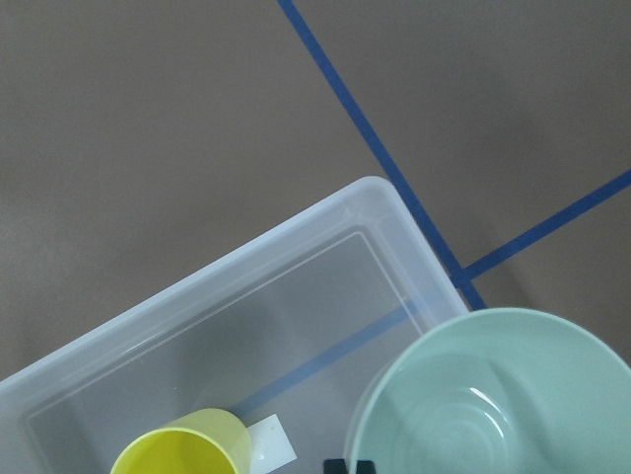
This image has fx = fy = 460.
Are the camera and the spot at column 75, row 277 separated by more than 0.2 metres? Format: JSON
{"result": true}
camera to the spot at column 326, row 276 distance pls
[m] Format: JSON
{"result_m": 0.344}
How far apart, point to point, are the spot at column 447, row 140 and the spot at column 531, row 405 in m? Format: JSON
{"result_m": 0.206}
